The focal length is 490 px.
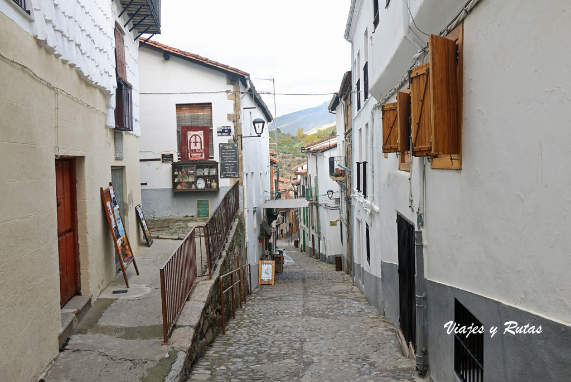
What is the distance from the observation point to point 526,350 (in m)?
2.99

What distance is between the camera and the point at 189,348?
5680 mm

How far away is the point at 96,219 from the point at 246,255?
843 cm

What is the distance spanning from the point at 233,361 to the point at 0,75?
4.26 m

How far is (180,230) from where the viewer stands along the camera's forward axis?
43.7 feet

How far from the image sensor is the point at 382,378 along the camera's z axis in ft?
17.8

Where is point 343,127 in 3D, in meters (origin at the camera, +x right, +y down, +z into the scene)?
(2.43, -2.67, 20.58)

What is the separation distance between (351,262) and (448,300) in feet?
45.7

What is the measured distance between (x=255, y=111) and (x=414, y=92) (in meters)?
15.8

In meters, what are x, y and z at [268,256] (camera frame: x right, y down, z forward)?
(-0.85, 3.28, 24.41)

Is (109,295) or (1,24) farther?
(109,295)

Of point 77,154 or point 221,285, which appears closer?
point 77,154

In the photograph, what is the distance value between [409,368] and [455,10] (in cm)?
401

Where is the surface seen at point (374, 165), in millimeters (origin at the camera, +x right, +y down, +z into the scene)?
(2006, -579, 11047)

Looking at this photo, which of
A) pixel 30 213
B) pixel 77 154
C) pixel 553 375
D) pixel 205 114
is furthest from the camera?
pixel 205 114

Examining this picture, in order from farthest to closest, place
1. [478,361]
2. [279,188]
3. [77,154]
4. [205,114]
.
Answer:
1. [279,188]
2. [205,114]
3. [77,154]
4. [478,361]

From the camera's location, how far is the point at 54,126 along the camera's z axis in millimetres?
5609

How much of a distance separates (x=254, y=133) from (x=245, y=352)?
48.3 ft

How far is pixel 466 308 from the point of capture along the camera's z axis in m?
4.21

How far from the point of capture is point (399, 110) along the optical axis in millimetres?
6180

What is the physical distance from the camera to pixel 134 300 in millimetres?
7297

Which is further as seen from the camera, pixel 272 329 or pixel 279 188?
pixel 279 188

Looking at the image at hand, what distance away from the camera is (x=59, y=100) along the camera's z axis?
587 centimetres
